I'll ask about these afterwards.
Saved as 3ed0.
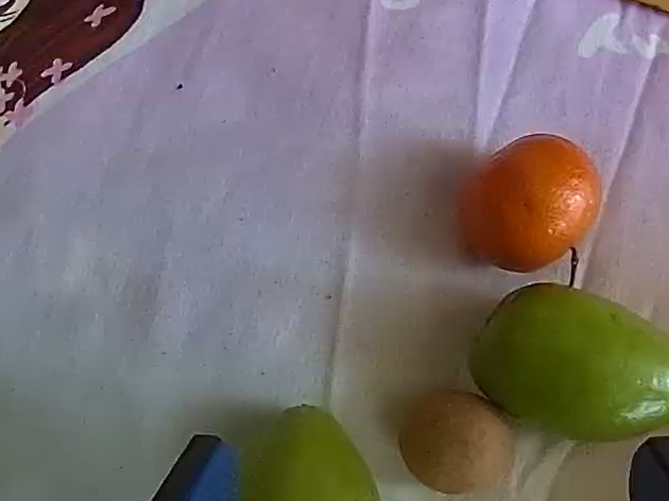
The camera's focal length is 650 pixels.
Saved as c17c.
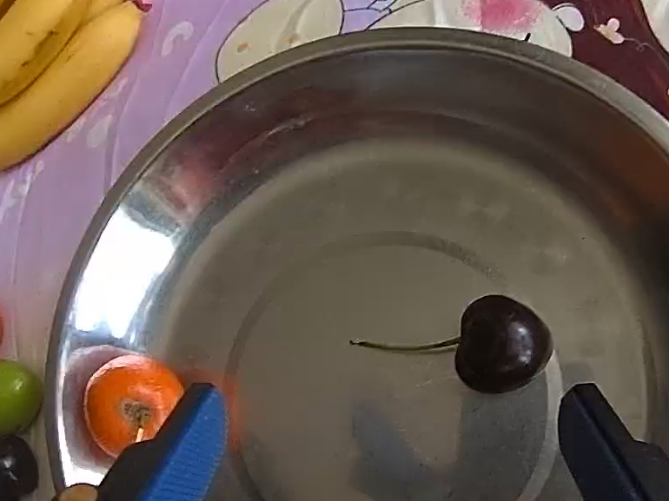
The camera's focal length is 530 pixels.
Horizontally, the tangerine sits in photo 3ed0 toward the right.
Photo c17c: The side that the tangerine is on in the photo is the left.
